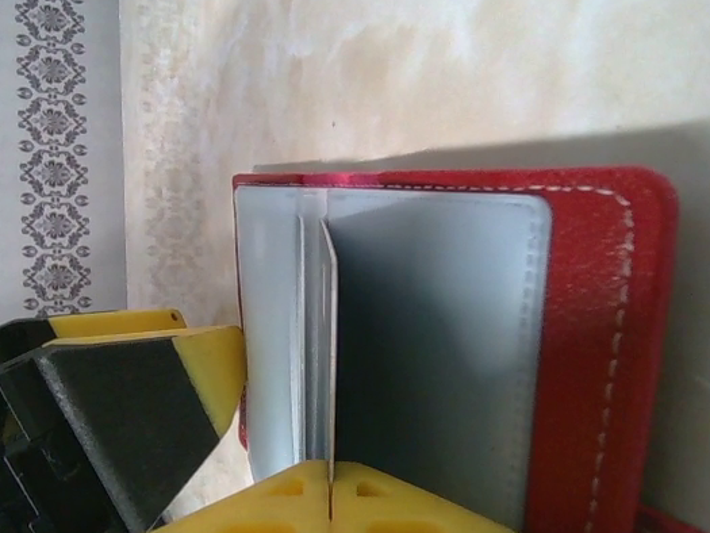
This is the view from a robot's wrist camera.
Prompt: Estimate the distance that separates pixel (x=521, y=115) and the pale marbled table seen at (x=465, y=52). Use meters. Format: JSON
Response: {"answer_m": 0.02}

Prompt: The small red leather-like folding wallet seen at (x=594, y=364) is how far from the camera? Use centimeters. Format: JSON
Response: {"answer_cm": 7}

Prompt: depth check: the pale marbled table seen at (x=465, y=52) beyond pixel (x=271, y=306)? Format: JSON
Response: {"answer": false}

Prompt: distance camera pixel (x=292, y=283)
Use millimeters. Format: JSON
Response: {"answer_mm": 142}

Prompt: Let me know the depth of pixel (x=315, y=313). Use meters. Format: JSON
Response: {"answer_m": 0.13}

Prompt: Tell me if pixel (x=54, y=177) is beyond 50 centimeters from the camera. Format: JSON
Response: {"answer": true}

